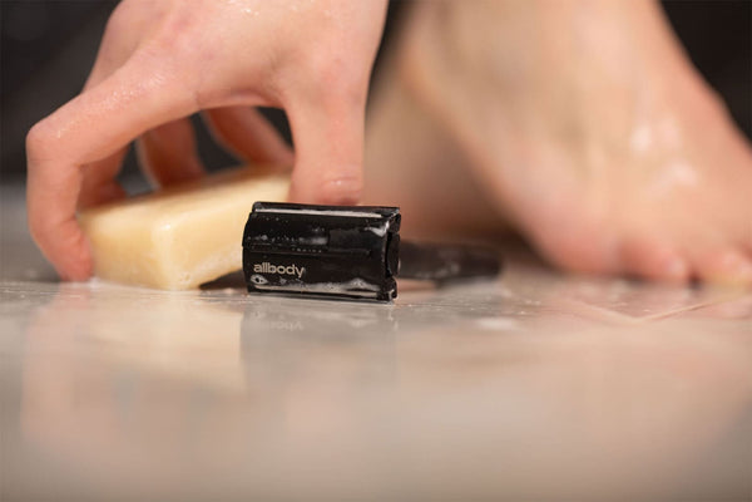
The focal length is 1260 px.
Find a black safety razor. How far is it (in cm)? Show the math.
Location: (346, 252)
Edges: (243, 245), (499, 265)
Size in the image = sqrt((499 - 243)^2 + (265 - 245)^2) = 257 px
Actual size: about 7.3 cm
Depth = focal length * actual size / size in the image = 1260 * 7.3 / 257 = 35.8 cm
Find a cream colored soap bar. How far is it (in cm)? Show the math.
Location: (179, 231)
Edges: (94, 259), (287, 188)
Size in the image = sqrt((287 - 94)^2 + (259 - 188)^2) = 206 px
Actual size: about 6.2 cm
Depth = focal length * actual size / size in the image = 1260 * 6.2 / 206 = 37.9 cm
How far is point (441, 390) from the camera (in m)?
0.282
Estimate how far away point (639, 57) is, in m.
0.525
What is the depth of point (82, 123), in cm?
36.8
